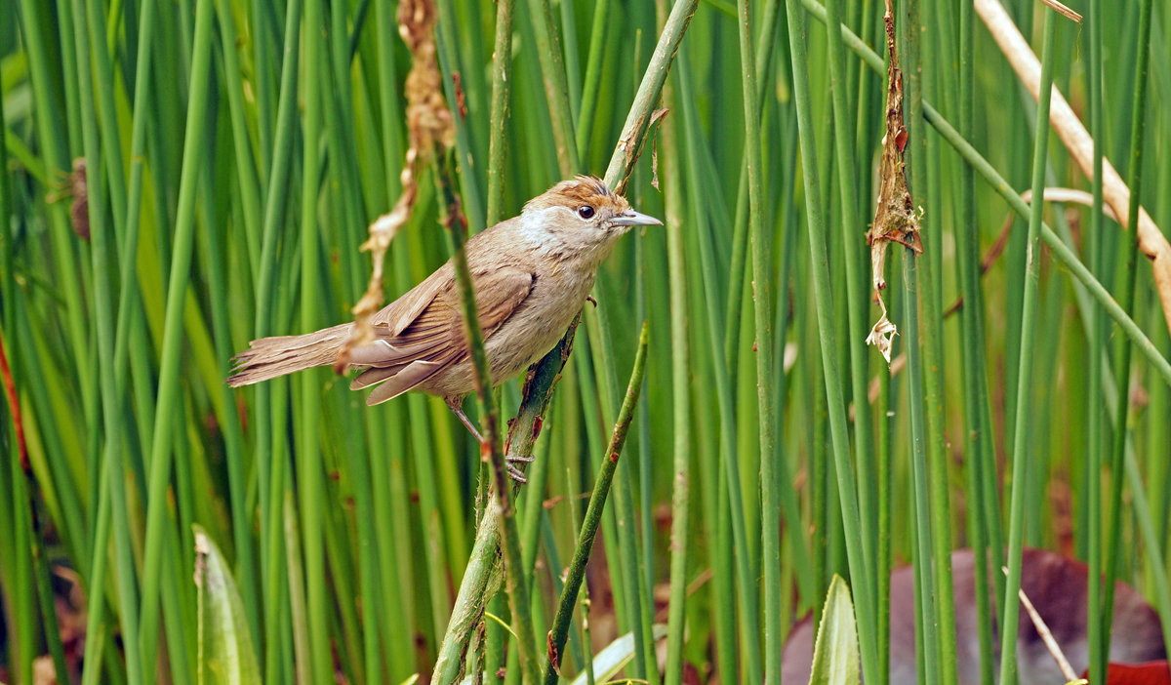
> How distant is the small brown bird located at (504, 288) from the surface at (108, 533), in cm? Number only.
14.1
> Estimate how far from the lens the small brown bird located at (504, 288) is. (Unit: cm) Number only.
36.2
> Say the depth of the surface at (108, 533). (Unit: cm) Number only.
36.7
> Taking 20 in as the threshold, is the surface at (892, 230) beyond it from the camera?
No.
